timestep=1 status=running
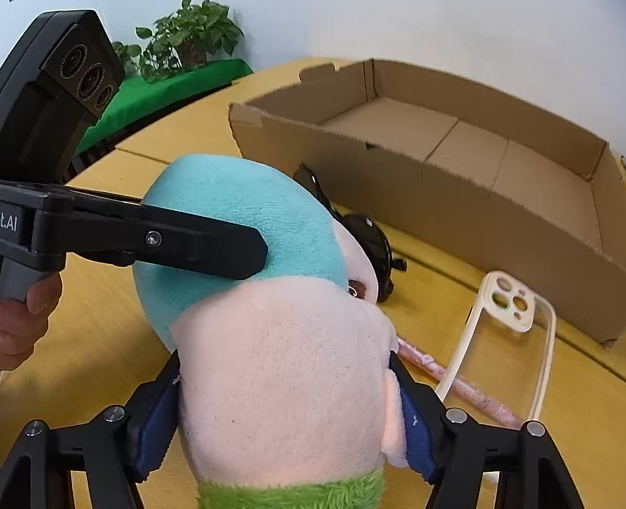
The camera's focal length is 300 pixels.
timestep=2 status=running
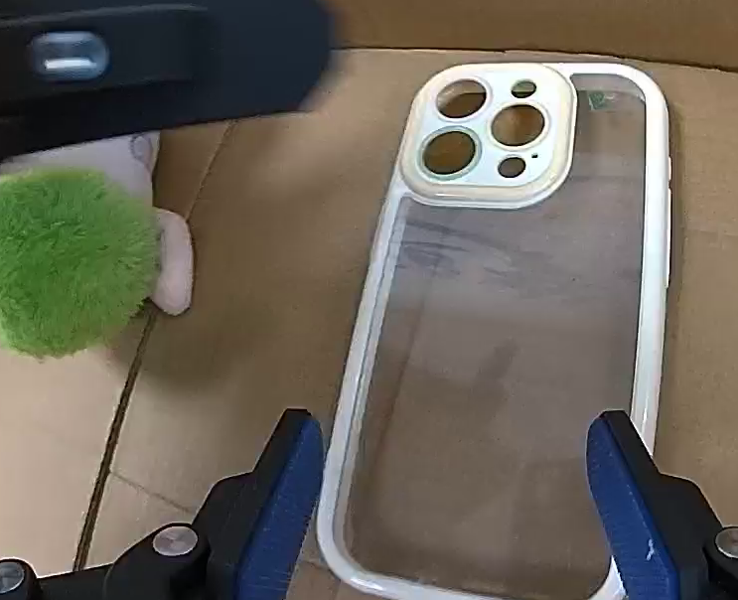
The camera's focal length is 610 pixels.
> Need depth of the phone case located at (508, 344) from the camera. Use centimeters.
14.5
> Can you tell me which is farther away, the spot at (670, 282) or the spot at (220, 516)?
spot at (670, 282)
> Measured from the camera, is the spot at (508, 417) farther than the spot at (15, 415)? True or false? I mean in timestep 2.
False.
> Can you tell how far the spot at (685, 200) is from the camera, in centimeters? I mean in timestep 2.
14.2
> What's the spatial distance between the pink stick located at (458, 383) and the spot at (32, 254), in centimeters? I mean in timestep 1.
22.4
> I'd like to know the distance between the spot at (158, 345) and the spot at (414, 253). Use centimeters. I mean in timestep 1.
22.0
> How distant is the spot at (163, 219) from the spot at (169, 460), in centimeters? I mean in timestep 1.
15.6
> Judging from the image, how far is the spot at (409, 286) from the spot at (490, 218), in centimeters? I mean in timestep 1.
8.3
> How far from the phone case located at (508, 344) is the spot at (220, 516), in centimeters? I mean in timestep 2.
8.4
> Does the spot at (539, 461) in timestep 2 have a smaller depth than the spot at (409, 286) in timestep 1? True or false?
True.
